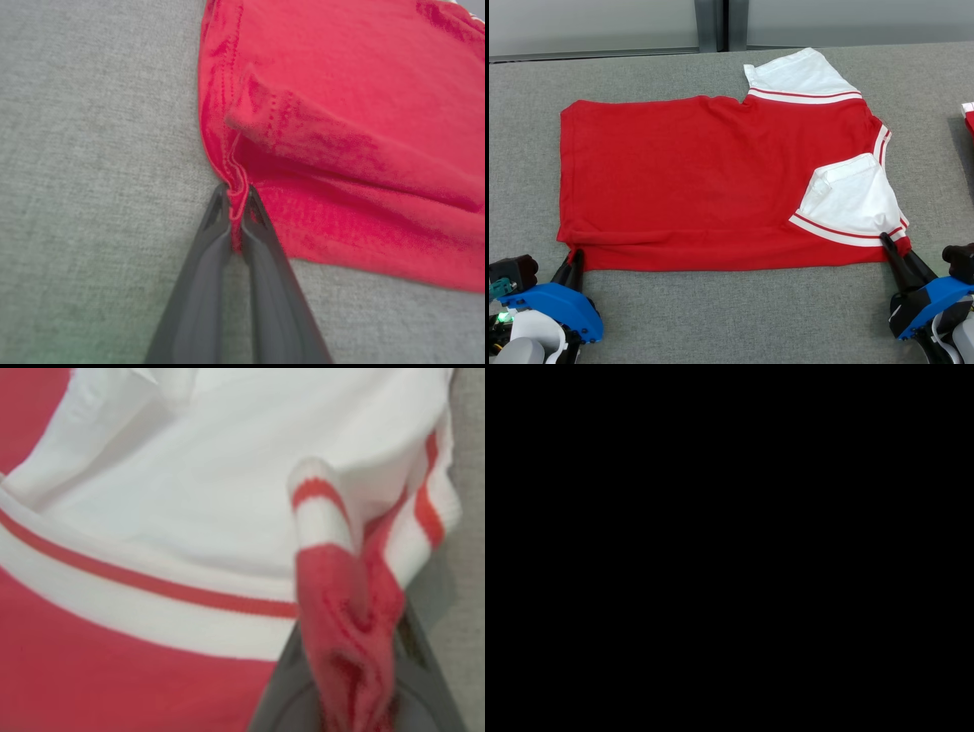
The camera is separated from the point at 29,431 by 20.1 centimetres.
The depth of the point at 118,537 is 13.5 centimetres.
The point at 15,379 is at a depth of 23.8 centimetres.
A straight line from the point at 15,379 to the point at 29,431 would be 5.0 centimetres long.
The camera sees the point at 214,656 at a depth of 11.1 centimetres.
